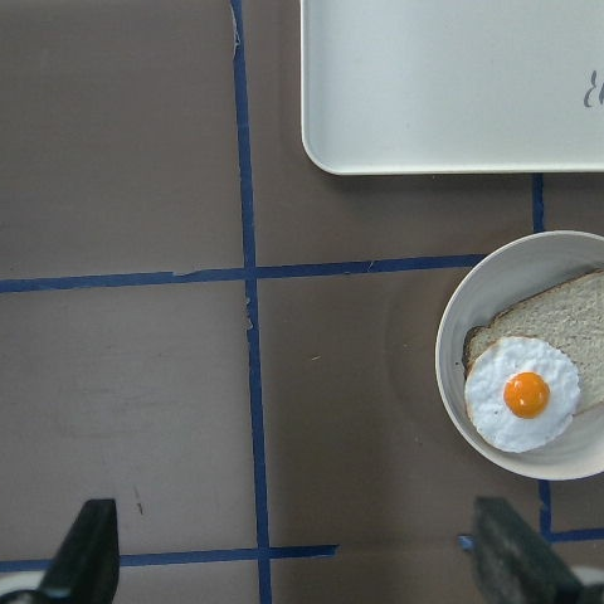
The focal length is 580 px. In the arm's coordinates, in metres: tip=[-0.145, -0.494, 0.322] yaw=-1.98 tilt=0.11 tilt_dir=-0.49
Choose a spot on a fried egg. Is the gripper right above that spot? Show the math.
Fried egg: at (522, 384)
Going straight down, the gripper lands at: (260, 370)
Error right in the image ≈ 0.204 m
Error up in the image ≈ -0.012 m
Image right, in the arm's axes = (cos(yaw), sin(yaw)) = (cos(-1.98), sin(-1.98)) = (-0.398, -0.917)
Image up, in the arm's axes = (-sin(yaw), cos(yaw)) = (0.917, -0.398)
Move = error right × image right + error up × image up = 0.204 × (-0.398, -0.917) + (-0.012) × (0.917, -0.398) = (-0.092, -0.182) m
New position = tip + move = (-0.145, -0.494) + (-0.092, -0.182) = (-0.237, -0.676) m
Length of the move = √((-0.092)² + (-0.182)²) = 0.204 m
Lined up (within 0.02 m)? 0.204 ≥ 0.02, so no
